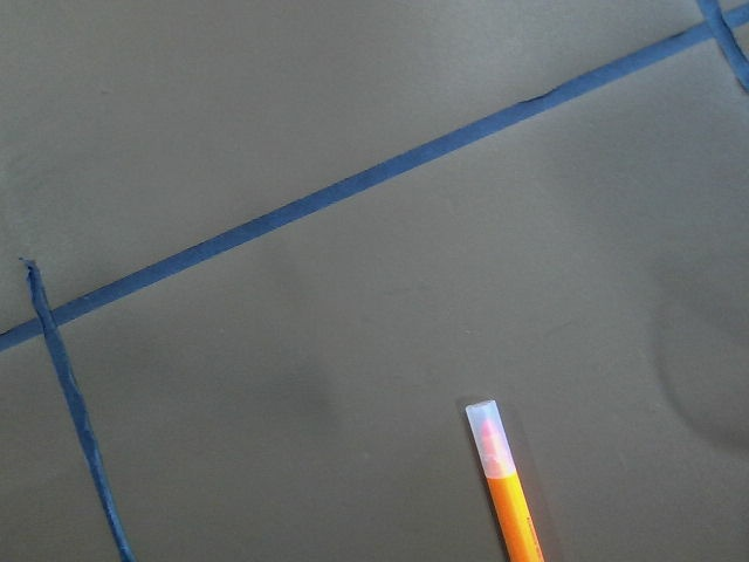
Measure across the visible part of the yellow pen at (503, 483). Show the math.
Actual size: about 1.5 cm
Edge pixels: (489, 488), (518, 479)
Size in pixels = sqrt((518 - 489)^2 + (488 - 479)^2) = 30 px
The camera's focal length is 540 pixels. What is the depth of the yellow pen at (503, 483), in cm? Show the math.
Depth = focal length * actual size / size in pixels = 540 * 1.5 / 30 = 27.0 cm
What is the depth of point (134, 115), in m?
0.314
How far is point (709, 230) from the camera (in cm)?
28.1
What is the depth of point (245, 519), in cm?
29.1
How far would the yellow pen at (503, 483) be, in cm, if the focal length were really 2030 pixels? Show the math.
Depth = focal length * actual size / size in pixels = 2030 * 1.5 / 30 = 101.5 cm
